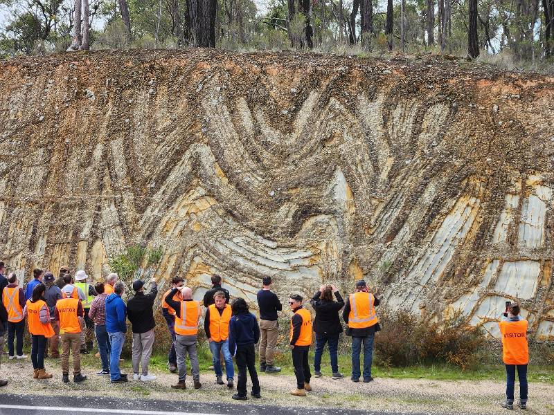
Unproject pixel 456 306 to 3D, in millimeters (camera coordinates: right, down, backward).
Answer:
(4073, 2252, -15141)

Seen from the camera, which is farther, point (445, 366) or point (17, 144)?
point (17, 144)

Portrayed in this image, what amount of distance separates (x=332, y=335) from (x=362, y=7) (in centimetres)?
1699

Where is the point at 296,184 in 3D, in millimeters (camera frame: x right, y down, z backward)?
(494, -581, -16719)

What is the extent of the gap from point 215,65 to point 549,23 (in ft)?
48.5

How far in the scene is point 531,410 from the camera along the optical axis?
33.0ft

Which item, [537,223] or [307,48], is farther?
[307,48]

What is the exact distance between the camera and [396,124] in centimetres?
1717

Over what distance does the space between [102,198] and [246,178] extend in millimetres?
3751

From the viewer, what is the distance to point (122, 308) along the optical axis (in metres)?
11.0

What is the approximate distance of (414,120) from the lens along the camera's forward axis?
1716 centimetres

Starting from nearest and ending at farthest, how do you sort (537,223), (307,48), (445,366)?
(445,366) < (537,223) < (307,48)

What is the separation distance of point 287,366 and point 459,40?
71.7ft

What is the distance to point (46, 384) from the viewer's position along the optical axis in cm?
1088

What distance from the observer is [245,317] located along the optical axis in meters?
10.3

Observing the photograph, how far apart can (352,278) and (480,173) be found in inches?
160

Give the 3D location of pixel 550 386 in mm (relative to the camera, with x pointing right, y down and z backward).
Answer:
(4831, 3170, -11781)

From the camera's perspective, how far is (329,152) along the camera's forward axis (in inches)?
671

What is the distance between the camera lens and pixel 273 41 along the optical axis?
2056 centimetres

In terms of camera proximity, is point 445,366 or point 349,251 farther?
point 349,251

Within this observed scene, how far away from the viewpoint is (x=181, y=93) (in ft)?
59.7

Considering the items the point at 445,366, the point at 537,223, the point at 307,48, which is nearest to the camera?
the point at 445,366

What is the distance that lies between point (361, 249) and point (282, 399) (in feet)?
20.3
